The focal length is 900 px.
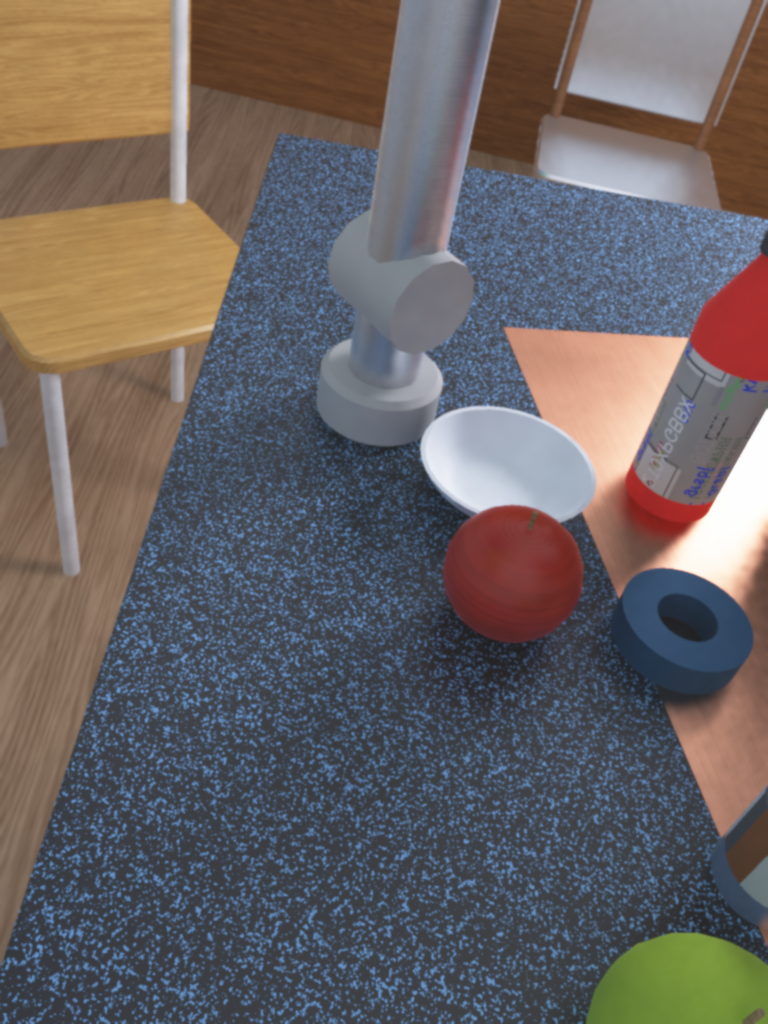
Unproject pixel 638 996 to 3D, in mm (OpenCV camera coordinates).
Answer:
(81, 154, 287)

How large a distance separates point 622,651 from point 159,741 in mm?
233

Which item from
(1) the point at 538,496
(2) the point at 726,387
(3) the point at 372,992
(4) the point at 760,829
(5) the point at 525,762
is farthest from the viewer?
(1) the point at 538,496

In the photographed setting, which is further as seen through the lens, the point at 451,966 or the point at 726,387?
the point at 726,387

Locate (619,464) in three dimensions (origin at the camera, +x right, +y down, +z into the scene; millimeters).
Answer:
(152, -31, 582)

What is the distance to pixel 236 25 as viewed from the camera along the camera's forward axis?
315.8 centimetres

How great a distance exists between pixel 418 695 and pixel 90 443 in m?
1.558

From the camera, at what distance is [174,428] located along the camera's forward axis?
1916 millimetres

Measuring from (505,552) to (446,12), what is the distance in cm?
24.2

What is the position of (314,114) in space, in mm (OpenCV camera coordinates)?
(-254, -1451, 3299)

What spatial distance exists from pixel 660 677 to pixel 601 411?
0.229 meters

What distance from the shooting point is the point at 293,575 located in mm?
469

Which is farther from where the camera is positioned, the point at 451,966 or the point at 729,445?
the point at 729,445

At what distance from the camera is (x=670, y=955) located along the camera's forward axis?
0.971 feet

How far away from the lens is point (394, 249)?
0.480 m

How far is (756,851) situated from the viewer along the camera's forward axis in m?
0.355

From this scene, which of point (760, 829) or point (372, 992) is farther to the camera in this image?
point (760, 829)

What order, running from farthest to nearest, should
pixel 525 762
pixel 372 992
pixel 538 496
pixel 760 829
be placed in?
pixel 538 496 → pixel 525 762 → pixel 760 829 → pixel 372 992

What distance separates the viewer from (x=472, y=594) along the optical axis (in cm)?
42.6

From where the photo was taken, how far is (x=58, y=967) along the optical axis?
1.046 ft

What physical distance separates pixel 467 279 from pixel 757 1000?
363 millimetres

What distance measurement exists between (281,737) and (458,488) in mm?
197

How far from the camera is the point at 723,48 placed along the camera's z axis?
2.167m
